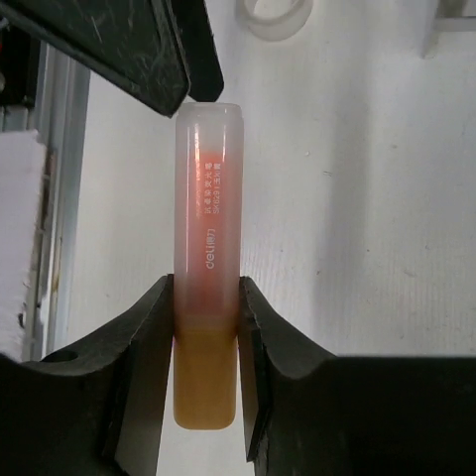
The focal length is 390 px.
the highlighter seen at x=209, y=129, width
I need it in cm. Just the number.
2.2
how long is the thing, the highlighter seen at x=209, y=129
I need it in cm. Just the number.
11.4
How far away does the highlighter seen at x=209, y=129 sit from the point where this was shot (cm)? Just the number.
12.9
